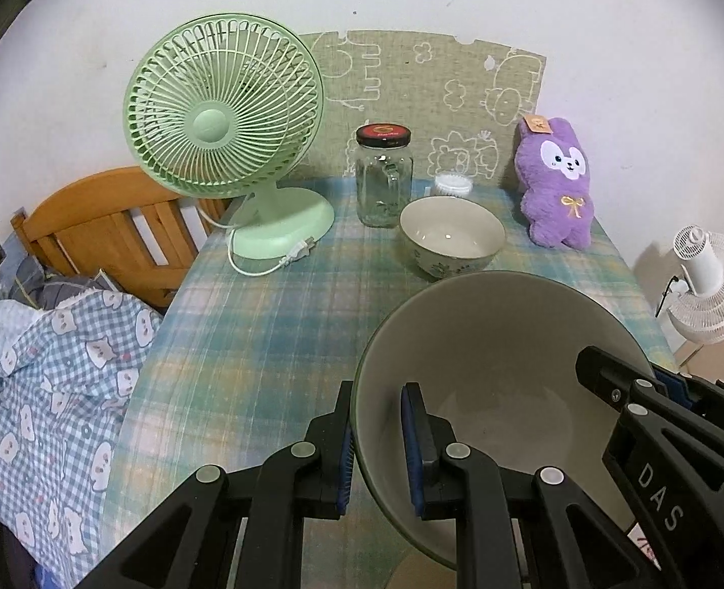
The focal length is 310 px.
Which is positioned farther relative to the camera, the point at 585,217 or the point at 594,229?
the point at 594,229

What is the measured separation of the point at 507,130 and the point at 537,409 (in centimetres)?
48.0

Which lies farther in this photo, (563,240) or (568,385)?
(563,240)

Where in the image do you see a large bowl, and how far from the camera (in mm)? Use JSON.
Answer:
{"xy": [501, 356], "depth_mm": 142}

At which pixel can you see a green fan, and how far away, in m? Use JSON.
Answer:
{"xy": [223, 113], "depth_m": 0.226}

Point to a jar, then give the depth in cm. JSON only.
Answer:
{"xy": [383, 176], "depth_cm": 37.7}

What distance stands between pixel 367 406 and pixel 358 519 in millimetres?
176

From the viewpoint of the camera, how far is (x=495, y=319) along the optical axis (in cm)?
13.8

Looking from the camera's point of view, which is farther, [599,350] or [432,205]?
[432,205]

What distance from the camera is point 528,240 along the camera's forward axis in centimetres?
42.9

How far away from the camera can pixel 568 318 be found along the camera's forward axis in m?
0.124

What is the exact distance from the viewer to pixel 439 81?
392 millimetres

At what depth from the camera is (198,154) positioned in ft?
0.837

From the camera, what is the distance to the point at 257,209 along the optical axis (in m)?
0.452

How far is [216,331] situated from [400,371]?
28.4 centimetres

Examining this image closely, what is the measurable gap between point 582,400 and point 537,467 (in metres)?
0.041

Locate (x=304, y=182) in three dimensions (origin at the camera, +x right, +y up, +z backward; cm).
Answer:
(-10.6, 20.6, -54.0)

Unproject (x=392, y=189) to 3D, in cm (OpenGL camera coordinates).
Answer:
(3.9, 13.7, -39.1)

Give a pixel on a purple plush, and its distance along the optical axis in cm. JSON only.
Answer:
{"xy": [557, 184], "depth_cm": 37.4}

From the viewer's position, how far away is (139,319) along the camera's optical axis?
0.647m

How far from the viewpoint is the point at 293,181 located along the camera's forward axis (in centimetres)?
54.6
